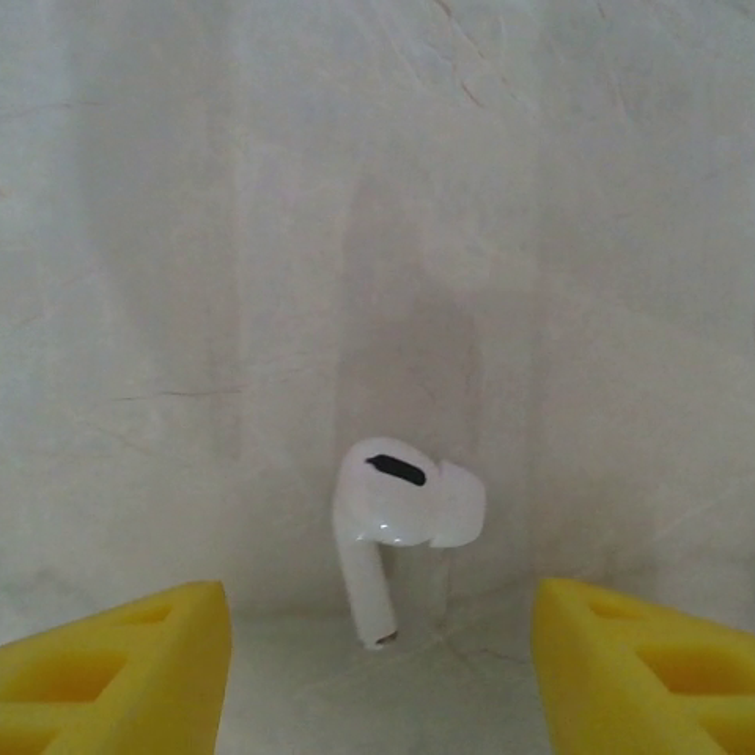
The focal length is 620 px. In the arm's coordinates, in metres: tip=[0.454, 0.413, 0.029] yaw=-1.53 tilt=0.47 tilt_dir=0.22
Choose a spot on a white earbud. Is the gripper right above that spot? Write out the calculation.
White earbud: pixel (395, 496)
Spot straight below the gripper: (381, 601)
Error right in the image ≈ 0.004 m
Error up in the image ≈ 0.018 m
Image right, in the arm's axes = (cos(yaw), sin(yaw)) = (cos(-1.53), sin(-1.53)) = (0.041, -0.999)
Image up, in the arm's axes = (-sin(yaw), cos(yaw)) = (0.999, 0.041)
Move = error right × image right + error up × image up = 0.004 × (0.041, -0.999) + 0.018 × (0.999, 0.041) = (0.018, -0.003) m
Goal = tip + move = (0.454, 0.413) + (0.018, -0.003) = (0.472, 0.410) m
Length of the move = √(0.018² + (-0.003)²) = 0.018 m
Lined up (within 0.02 m)? 0.018 < 0.02, so yes
